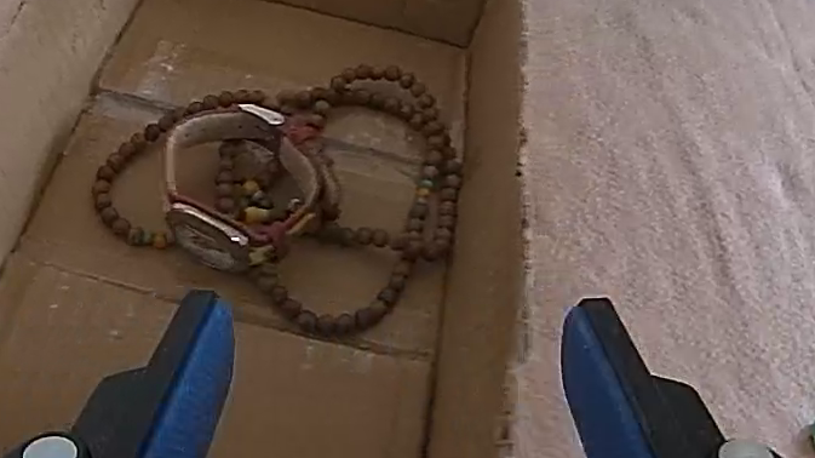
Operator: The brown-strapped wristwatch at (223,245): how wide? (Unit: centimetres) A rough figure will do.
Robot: Close to 5 cm.
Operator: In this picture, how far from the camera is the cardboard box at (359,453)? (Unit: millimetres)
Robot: That's 218 mm.
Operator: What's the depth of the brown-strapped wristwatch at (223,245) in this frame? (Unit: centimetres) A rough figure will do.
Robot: 24 cm or so.
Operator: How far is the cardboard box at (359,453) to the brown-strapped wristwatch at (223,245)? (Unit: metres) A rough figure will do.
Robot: roughly 0.08 m
